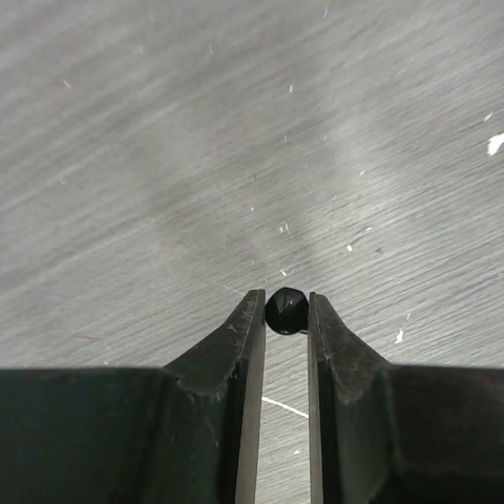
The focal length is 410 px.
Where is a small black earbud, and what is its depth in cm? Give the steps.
Position in the image: (287, 309)
Edges: (286, 287), (286, 334)
Size in pixels = 334 - 287 = 47 px
Actual size ≈ 1.6 cm
Distance = focal length * actual size / size in pixels = 410 * 1.6 / 47 = 14.0 cm
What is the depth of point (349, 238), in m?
0.199
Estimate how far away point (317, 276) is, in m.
0.205
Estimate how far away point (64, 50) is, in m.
0.171
